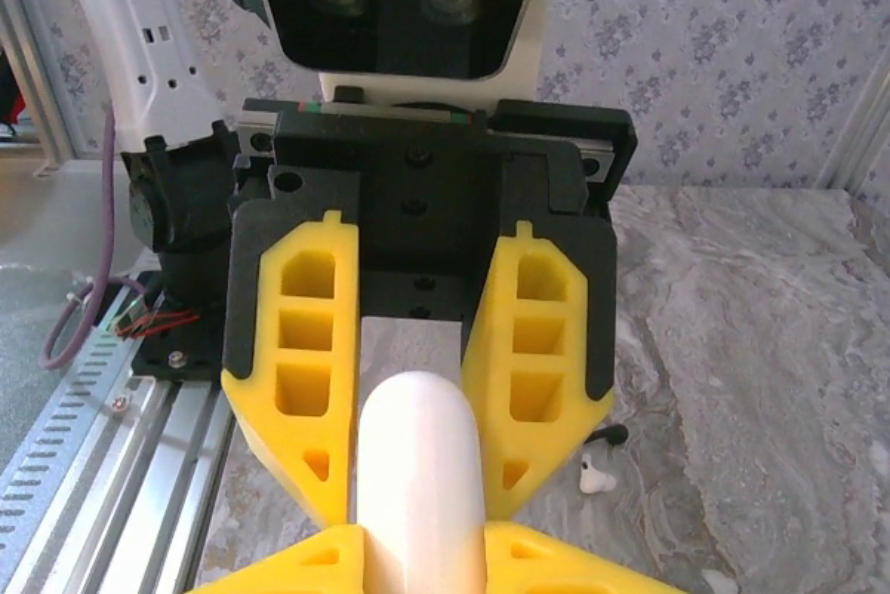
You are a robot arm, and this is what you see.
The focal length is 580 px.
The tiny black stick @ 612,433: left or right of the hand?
right

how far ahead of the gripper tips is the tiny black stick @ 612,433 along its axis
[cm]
25.7cm

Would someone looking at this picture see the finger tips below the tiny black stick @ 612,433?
yes

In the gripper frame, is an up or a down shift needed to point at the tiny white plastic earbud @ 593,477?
down

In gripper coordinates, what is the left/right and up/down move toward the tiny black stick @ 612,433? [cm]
right by 13.0cm, then down by 16.0cm

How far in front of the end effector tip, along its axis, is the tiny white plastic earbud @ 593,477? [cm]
21.6cm

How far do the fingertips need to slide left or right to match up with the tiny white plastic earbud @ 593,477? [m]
right by 0.107m

